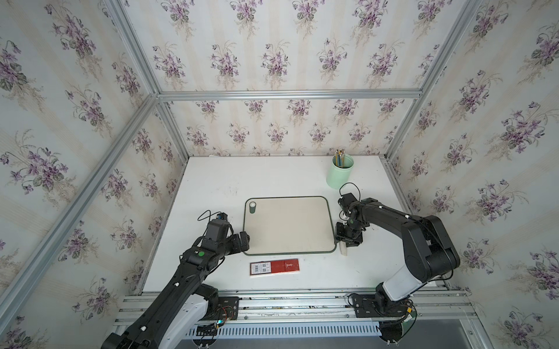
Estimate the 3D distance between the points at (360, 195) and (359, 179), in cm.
27.2
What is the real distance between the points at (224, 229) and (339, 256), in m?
0.498
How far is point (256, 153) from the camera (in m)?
1.253
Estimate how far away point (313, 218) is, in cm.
97.1
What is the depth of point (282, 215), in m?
0.976
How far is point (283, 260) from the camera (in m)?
0.836
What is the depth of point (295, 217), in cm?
97.2
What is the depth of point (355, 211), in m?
0.697
